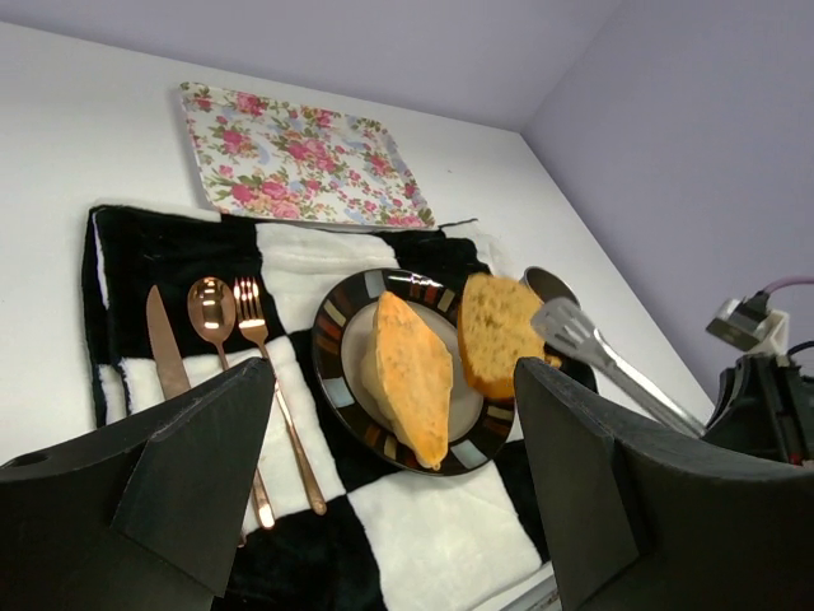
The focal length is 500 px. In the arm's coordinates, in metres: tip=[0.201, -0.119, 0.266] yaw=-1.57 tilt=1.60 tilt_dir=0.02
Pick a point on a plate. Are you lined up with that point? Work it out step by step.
Plate: at (344, 325)
Spot straight below the gripper: (217, 563)
Error right in the picture ~ 0.062 m
Error up in the picture ~ 0.213 m
Picture right, in the arm's axes = (cos(yaw), sin(yaw)) = (cos(-1.57), sin(-1.57)) = (0.001, -1.000)
Picture up, in the arm's axes = (-sin(yaw), cos(yaw)) = (1.000, 0.001)
Move = error right * picture right + error up * picture up = 0.062 * (0.001, -1.000) + 0.213 * (1.000, 0.001) = (0.213, -0.062) m
Goal = tip + move = (0.201, -0.119) + (0.213, -0.062) = (0.414, -0.181) m
Distance to move = sqrt(0.213**2 + (-0.062)**2) = 0.222 m
Lined up (within 0.02 m)? 0.222 >= 0.02, so no
